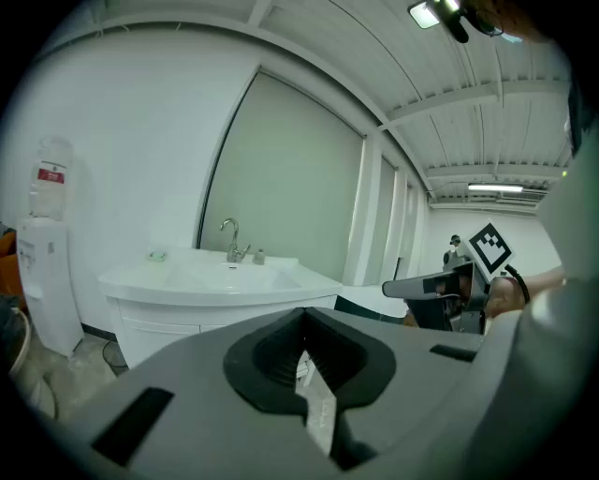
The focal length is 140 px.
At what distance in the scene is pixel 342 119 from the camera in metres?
1.477

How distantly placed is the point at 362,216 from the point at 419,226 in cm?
225.7

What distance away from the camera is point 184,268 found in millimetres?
625

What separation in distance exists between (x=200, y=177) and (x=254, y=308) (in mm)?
800

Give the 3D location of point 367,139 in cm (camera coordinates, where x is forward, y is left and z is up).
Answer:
(168.3, -96.0, 145.1)

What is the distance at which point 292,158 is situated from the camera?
1.201 m

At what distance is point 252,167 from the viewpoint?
102.3 cm

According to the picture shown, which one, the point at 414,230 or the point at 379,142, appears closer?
the point at 379,142

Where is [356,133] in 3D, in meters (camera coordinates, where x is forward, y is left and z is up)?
(1.650, -0.779, 1.498)

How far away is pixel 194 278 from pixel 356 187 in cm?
191.4

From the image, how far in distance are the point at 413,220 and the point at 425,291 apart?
132.94 inches

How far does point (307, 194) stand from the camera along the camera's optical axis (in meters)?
1.332

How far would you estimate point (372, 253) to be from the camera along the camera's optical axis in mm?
2031

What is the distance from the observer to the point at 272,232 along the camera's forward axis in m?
1.184

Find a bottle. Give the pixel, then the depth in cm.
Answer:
(258,255), 90.4 cm

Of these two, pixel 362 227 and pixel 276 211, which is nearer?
pixel 276 211

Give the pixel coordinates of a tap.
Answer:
(232, 241)

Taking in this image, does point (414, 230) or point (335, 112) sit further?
point (414, 230)

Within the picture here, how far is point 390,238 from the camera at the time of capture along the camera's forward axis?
2.258 meters
